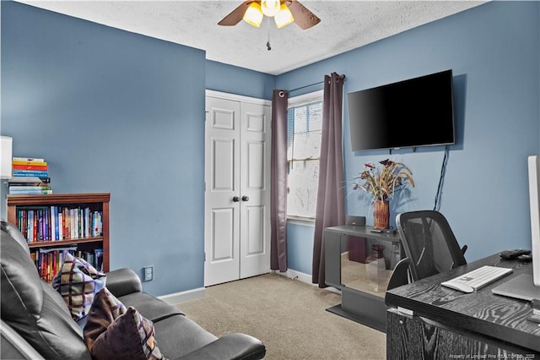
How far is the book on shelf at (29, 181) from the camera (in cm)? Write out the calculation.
Edges: (8, 180), (50, 181)
True size ≈ 31.3 cm
Size in the image = √((50 − 8)² + (181 − 180)²) = 42 px
Focal length ≈ 350 px
Distance from the camera = focal length × true size / size in the image = 350 × 31.3 / 42 = 260.8 cm
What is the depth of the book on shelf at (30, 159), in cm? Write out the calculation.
Edges: (12, 158), (44, 160)
True size ≈ 24.5 cm
Size in the image = √((44 − 12)² + (160 − 158)²) = 32 px
Distance from the camera = focal length × true size / size in the image = 350 × 24.5 / 32 = 268.0 cm
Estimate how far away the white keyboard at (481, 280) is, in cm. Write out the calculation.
Edges: (441, 285), (512, 269)
True size ≈ 30.0 cm
Size in the image = √((512 − 441)² + (285 − 269)²) = 73 px
Distance from the camera = focal length × true size / size in the image = 350 × 30.0 / 73 = 143.8 cm
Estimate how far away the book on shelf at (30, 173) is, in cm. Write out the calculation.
Edges: (12, 172), (48, 174)
True size ≈ 26.8 cm
Size in the image = √((48 − 12)² + (174 − 172)²) = 36 px
Distance from the camera = focal length × true size / size in the image = 350 × 26.8 / 36 = 260.6 cm
